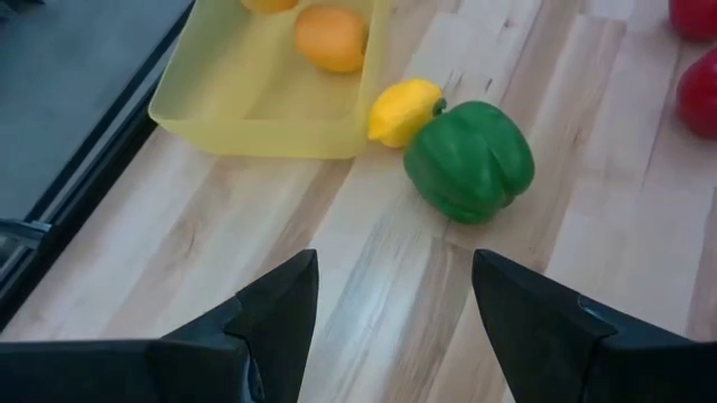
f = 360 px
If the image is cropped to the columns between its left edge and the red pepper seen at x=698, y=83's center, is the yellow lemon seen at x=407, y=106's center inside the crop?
yes
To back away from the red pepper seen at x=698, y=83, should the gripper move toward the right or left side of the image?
left
